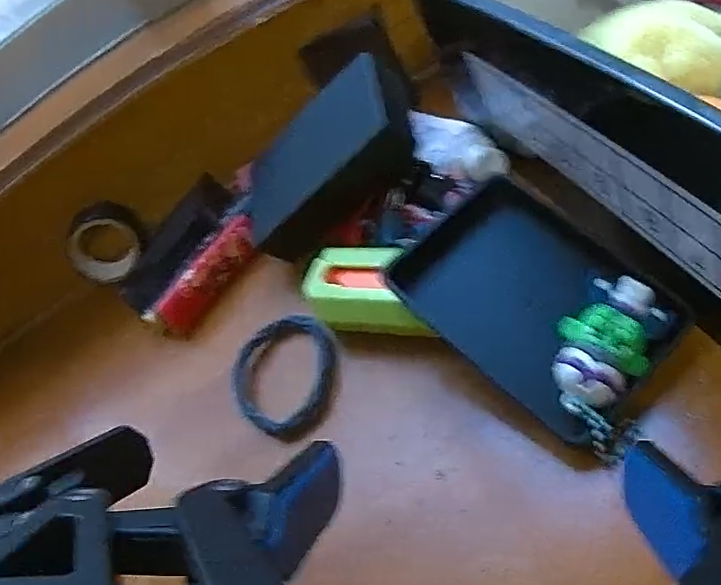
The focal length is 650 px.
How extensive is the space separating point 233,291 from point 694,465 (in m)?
0.237

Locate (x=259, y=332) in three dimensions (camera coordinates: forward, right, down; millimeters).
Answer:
(302, -47, 18)

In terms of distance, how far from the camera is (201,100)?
365 millimetres

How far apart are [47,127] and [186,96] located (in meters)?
0.096

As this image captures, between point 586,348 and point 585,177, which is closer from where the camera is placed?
point 586,348

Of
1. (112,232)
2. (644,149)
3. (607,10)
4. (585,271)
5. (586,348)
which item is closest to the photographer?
(644,149)

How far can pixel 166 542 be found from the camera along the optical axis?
0.088 metres

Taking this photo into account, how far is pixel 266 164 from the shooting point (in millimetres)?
338

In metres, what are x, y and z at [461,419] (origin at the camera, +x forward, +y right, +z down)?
(0.231, 0.035, 0.045)

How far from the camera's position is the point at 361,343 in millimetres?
275

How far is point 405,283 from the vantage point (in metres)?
0.247

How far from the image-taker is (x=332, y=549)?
0.722ft

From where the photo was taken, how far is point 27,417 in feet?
1.172

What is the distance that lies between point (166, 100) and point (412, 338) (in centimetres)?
20.8

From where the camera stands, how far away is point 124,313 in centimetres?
37.3

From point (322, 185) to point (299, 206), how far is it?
0.053 ft

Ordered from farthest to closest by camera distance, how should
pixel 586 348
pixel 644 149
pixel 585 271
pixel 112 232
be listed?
1. pixel 112 232
2. pixel 585 271
3. pixel 586 348
4. pixel 644 149

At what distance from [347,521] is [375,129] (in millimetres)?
156

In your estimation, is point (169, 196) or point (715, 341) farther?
point (169, 196)

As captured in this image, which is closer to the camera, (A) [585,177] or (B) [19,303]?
(A) [585,177]

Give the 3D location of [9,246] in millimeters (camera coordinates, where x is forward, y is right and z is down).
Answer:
(379, -226, -29)

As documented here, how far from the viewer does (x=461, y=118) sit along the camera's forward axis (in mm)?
350

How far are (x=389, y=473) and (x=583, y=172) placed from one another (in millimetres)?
128
